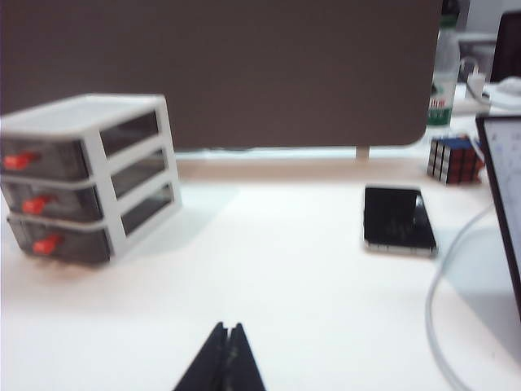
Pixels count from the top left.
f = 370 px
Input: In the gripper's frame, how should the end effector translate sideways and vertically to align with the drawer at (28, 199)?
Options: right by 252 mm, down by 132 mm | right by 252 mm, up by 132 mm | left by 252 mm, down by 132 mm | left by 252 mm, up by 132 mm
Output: left by 252 mm, down by 132 mm
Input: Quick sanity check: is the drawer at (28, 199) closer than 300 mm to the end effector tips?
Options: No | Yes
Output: No
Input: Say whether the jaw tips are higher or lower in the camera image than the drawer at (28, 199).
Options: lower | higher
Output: lower
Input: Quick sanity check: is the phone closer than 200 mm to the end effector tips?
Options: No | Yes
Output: No
